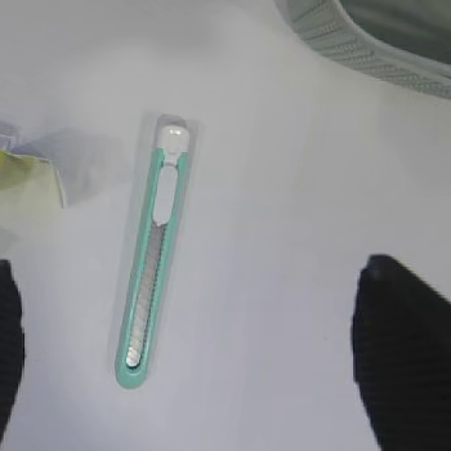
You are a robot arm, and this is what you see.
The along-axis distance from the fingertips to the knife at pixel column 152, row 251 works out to 6 in.
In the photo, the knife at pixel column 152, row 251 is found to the left of the gripper.
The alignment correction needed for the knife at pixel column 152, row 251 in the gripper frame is 1 in to the left and 4 in down.
